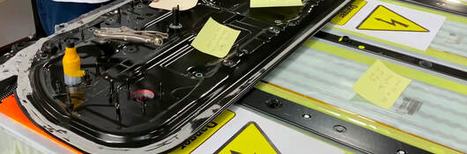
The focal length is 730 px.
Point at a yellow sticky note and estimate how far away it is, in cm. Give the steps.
Location: (381, 85)
Opposite edges: (354, 84), (405, 87)
Size in the image = √((405 − 354)² + (87 − 84)²) = 51 px
Actual size ≈ 8.8 cm
Distance from the camera = focal length × actual size ÷ size in the image = 730 × 8.8 ÷ 51 = 126.0 cm
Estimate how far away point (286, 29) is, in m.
1.329
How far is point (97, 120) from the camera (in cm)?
104.6
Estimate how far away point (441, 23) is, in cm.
148.7
